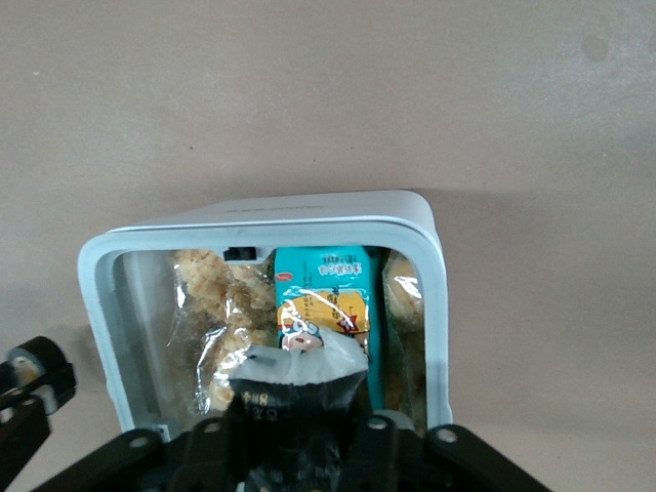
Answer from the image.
How far does the spot at pixel (639, 349) lie from the point of view of this shot, in centimeters? Roughly is fine. Leave out the unit.
Answer:
23
The spot at pixel (95, 166) — depth, in centimeters? Roughly is fine. Leave out the unit.
Answer:
29
Camera-to-spot at pixel (386, 349) range, in centimeters? Roughly is fine. Leave out the unit.
Answer:
18
Does the spot at pixel (492, 388) fall at a range of less than 50 cm from the camera?
Answer:
yes
Checking: how far is the spot at pixel (220, 402) from my camera right now, in centimeters? Roughly is fine. Leave out the unit.
Answer:
19
I'd like to know which is nearer the camera: the spot at pixel (198, 152) or the spot at pixel (343, 303).
Answer:
spot at pixel (343, 303)
Measure the spot at pixel (343, 303) to the spot at pixel (386, 349), straight line. In centimeters, please. Roughly is fine. Leave out the unit.
Answer:
3
